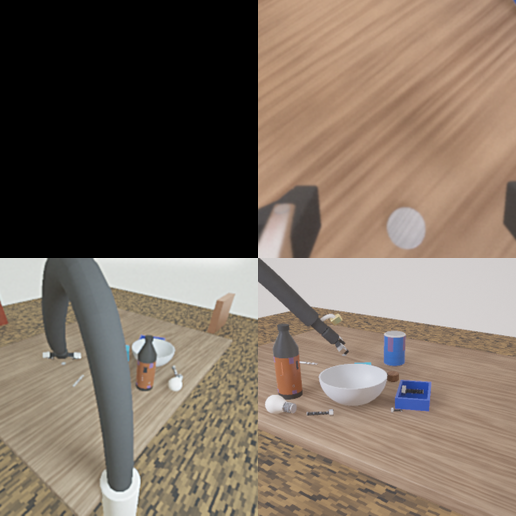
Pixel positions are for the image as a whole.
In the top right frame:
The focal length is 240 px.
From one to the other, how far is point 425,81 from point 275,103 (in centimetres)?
10.4

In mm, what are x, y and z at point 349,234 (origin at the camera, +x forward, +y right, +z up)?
(117, -18, -51)

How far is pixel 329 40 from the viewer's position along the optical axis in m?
0.189

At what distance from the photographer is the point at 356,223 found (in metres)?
0.119

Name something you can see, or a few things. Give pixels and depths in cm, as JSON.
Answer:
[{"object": "coin", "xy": [406, 227], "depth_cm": 11.5}]

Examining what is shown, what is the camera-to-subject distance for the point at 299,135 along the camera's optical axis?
0.147 m

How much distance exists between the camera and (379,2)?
0.209 m

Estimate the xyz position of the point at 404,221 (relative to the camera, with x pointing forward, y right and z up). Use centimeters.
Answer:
(11.6, 0.8, -4.4)

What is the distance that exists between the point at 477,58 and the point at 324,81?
107 millimetres

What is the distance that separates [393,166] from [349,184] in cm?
2.5

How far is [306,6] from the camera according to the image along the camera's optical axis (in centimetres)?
21.6

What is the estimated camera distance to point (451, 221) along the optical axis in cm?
11.7

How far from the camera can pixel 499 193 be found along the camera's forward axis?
0.397 feet

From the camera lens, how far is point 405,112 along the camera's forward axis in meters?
0.149

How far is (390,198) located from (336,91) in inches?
3.15
